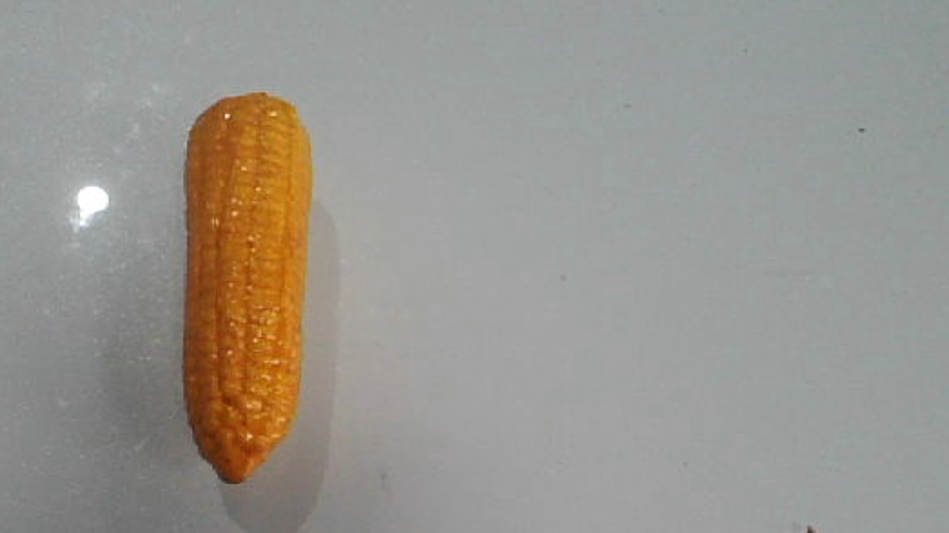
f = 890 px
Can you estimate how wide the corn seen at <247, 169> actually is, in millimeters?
My estimate is 38 mm.

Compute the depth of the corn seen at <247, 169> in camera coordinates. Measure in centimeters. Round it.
That's 30 cm.

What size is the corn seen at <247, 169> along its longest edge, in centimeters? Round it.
Estimated 13 cm.

